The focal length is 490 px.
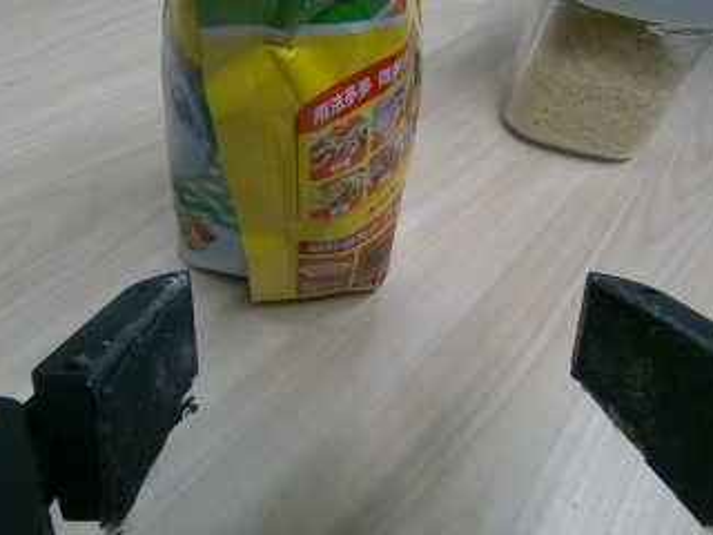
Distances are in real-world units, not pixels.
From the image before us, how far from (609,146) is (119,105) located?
0.23 meters

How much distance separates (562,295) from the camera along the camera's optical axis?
187 millimetres

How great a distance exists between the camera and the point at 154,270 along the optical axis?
17.4 cm

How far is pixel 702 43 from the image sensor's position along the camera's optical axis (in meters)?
0.19

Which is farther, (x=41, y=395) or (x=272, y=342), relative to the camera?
(x=272, y=342)

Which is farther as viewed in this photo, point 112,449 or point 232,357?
point 232,357

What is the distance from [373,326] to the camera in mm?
170

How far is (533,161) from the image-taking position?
0.776 ft

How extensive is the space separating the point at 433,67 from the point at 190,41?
0.22 metres

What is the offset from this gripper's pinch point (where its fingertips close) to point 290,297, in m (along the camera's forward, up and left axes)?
(0.047, -0.003, 0.028)

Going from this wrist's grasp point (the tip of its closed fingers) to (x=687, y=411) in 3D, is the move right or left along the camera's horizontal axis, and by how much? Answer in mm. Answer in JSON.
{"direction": "right", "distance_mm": 42}

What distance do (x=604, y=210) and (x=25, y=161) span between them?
254 millimetres

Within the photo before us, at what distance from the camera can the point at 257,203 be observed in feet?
0.40

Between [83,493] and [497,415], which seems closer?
[83,493]

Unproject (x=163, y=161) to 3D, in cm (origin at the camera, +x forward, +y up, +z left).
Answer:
(21.0, 4.6, 8.5)

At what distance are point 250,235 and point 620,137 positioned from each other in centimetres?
18.6

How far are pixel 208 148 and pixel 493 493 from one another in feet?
0.40

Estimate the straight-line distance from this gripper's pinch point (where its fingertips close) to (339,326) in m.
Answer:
0.06

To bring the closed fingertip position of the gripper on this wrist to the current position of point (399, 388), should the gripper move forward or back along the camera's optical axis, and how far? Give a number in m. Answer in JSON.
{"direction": "forward", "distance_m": 0.042}

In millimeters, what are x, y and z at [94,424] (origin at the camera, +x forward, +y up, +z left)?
(62, -21, 34)

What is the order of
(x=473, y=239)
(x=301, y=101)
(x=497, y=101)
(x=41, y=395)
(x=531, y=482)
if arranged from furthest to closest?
(x=497, y=101) > (x=473, y=239) > (x=531, y=482) > (x=301, y=101) > (x=41, y=395)

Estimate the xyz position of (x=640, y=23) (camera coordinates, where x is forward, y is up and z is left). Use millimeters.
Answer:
(188, 94, -109)

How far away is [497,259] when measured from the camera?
0.20 metres

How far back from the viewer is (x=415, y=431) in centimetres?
14.8

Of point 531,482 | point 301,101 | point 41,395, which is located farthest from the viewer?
point 531,482

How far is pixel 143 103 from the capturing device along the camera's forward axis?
234 mm
